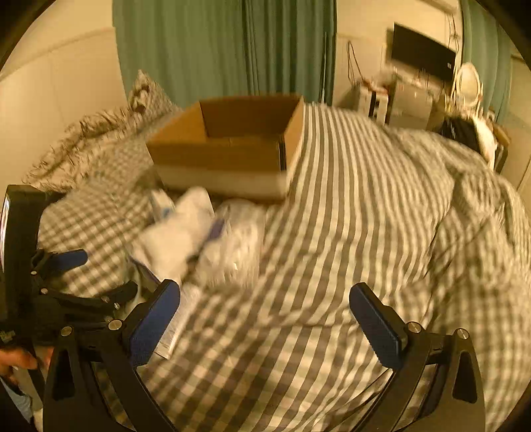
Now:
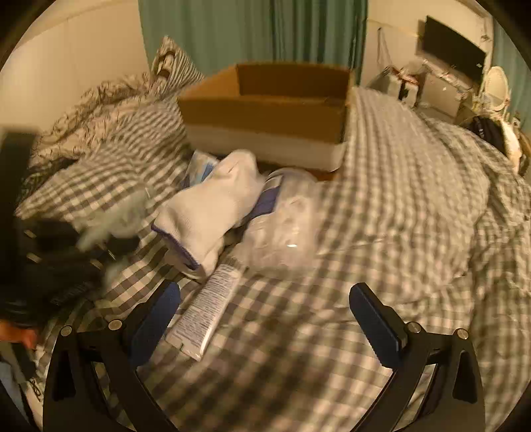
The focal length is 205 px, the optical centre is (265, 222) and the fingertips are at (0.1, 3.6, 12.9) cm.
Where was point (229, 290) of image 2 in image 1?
[191, 304]
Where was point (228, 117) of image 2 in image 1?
[187, 158]
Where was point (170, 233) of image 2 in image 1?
[142, 263]
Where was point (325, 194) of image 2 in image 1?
[274, 217]
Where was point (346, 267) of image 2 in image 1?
[290, 281]
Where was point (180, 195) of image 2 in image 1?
[148, 231]
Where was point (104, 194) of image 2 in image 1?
[91, 228]
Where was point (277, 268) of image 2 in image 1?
[229, 285]
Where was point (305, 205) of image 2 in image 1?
[247, 231]
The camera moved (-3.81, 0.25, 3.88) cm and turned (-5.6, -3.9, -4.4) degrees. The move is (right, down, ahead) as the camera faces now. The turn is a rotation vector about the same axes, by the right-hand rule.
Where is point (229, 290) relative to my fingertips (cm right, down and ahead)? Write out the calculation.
Match in image 1: (191, 304)
Lens distortion: too large to triangulate
Estimated depth ~ 16.9 cm
Right of the camera ~ -3.1 cm
Down from the camera ~ 5.8 cm
From the fingertips = (right, down, depth) - fingertips = (-3.1, 5.8, 16.9) - (0.1, 3.6, 12.9) = (-3.2, 2.2, 4.0) cm
Between the fingers? no
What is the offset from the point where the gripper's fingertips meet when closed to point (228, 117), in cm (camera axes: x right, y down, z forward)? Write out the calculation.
Match in image 1: (187, 158)
Lens distortion: too large to triangulate
Estimated depth ~ 21.5 cm
Right of the camera ~ -4.3 cm
Down from the camera ~ -12.3 cm
From the fingertips = (right, down, depth) - fingertips = (-4.3, -12.3, 21.5) - (0.1, 3.6, 12.9) = (-4.4, -15.9, 8.6) cm
Between the fingers? no
